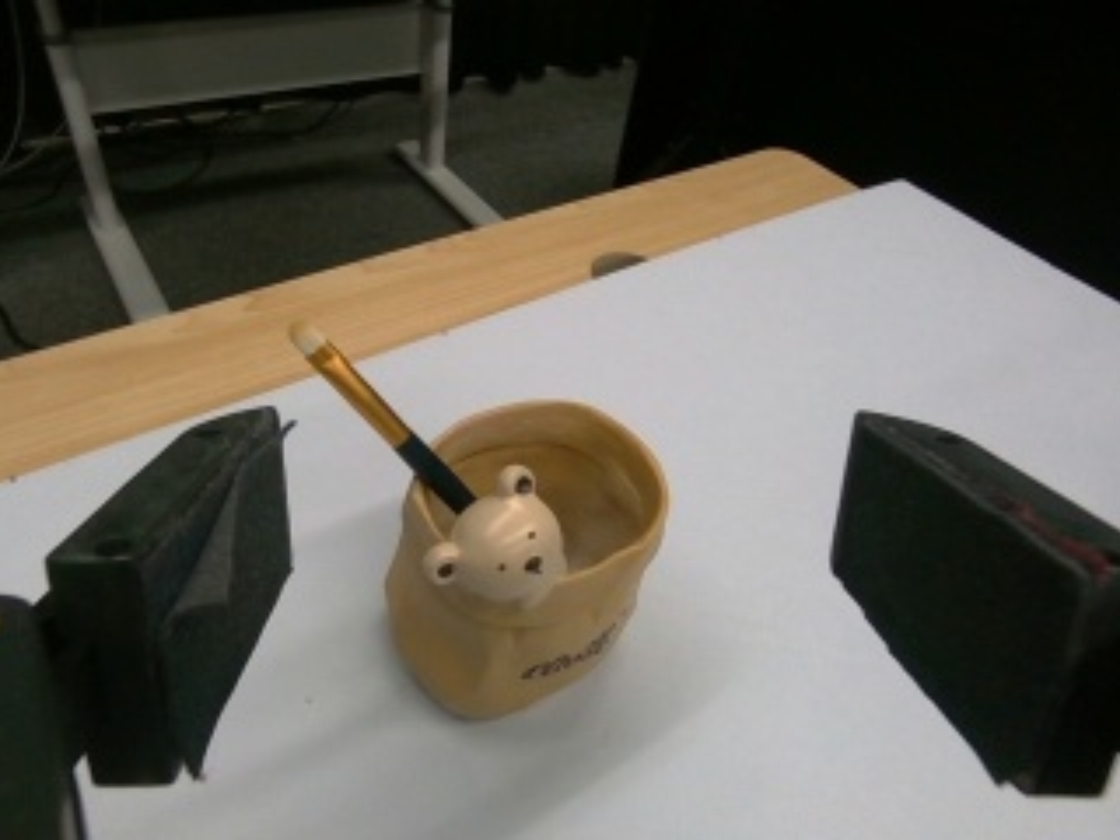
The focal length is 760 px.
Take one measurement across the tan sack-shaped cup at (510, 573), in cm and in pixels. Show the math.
True size ≈ 10.7 cm
Opposite edges: (454, 713), (578, 404)
Apparent size = √((578 - 454)² + (713 - 404)²) = 333 px
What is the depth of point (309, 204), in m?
1.700
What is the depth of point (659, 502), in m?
0.224
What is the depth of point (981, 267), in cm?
47.6
